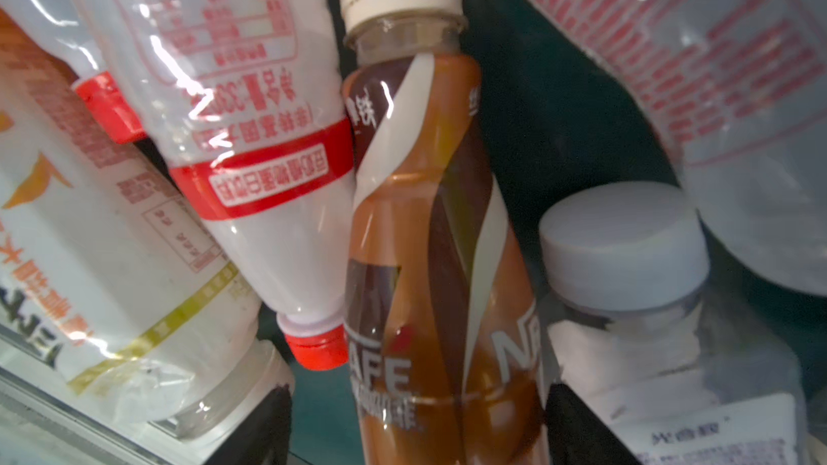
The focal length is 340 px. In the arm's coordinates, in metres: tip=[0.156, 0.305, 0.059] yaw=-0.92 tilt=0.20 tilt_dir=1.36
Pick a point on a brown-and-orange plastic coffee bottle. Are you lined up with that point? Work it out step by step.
Brown-and-orange plastic coffee bottle: at (441, 318)
Spot straight below the gripper: (408, 405)
Gap right in the image ≈ 0.009 m
Gap up in the image ≈ 0.031 m
Image right, in the arm's axes = (cos(yaw), sin(yaw)) = (cos(-0.92), sin(-0.92)) = (0.606, -0.796)
Image up, in the arm's axes = (-sin(yaw), cos(yaw)) = (0.796, 0.606)
Move = gap right × image right + gap up × image up = 0.009 × (0.606, -0.796) + 0.031 × (0.796, 0.606) = (0.030, 0.012) m
Target = tip + move = (0.156, 0.305) + (0.030, 0.012) = (0.186, 0.317) m
Length of the move = √(0.030² + 0.012²) = 0.032 m
Lined up (within 0.02 m)? 0.032 ≥ 0.02, so no
